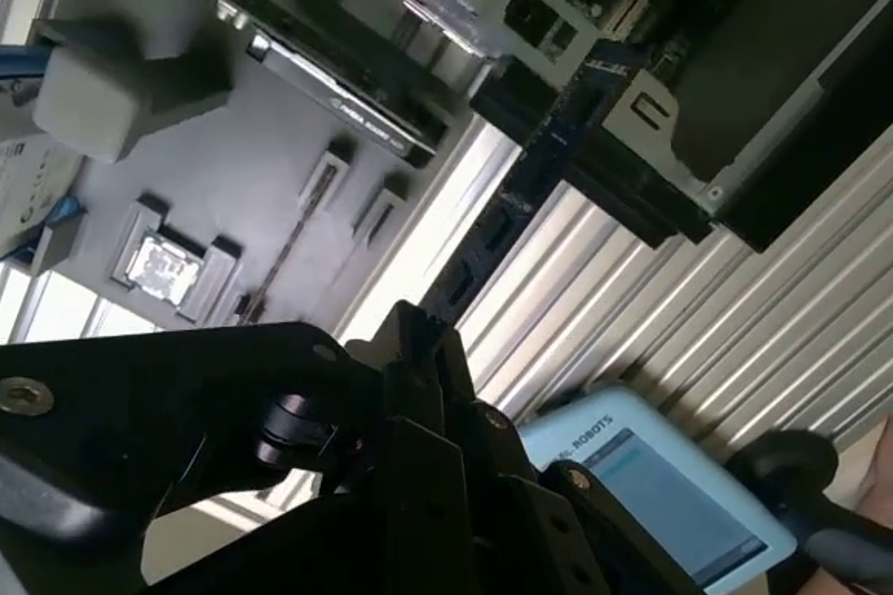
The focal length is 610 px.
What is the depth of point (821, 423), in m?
0.427
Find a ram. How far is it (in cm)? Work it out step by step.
Location: (525, 181)
Endpoints: (432, 314), (627, 44)
Size in pixels = sqrt((627 - 432)^2 + (314 - 44)^2) = 333 px
Actual size ≈ 7.1 cm
Depth = focal length * actual size / size in pixels = 610 * 7.1 / 333 = 13.0 cm
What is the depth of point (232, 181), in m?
0.343
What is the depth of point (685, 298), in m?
0.382
